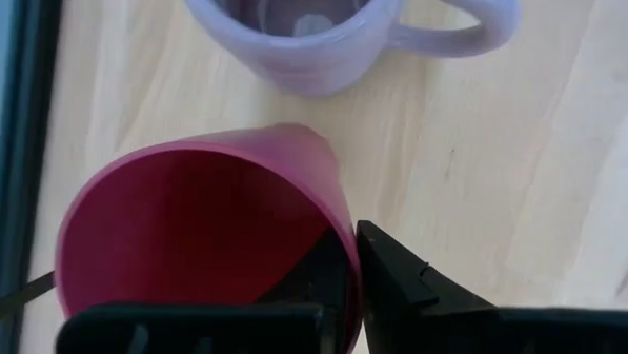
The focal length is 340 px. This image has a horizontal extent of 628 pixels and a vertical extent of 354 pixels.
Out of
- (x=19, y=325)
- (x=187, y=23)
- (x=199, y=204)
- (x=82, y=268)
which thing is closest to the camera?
(x=82, y=268)

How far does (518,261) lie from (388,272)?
0.249 metres

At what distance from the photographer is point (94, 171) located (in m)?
0.271

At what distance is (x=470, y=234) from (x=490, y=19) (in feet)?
0.601

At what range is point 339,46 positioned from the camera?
10.8cm

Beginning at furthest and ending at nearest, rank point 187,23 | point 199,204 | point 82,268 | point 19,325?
1. point 19,325
2. point 187,23
3. point 199,204
4. point 82,268

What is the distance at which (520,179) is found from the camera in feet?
0.841

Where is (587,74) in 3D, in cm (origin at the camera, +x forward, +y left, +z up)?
(24.5, -20.1, 7.5)

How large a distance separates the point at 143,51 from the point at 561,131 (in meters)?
0.320

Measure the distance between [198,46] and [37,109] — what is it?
0.439 feet

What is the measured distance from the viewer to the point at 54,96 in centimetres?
26.5

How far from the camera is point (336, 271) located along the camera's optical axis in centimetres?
7.0

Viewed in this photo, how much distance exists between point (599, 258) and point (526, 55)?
0.552 ft

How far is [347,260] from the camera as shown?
0.077m

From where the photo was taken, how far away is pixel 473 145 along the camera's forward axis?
0.255 meters

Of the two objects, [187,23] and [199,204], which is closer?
[199,204]

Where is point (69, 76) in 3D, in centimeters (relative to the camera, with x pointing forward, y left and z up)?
(26.2, 18.8, 7.7)

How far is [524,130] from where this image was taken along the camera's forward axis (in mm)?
252

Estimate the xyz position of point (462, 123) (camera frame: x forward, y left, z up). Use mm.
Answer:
(253, -112, 40)

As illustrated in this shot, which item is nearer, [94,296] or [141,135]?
[94,296]

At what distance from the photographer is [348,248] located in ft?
0.249

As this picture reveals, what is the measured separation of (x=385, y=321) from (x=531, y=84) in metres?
0.250
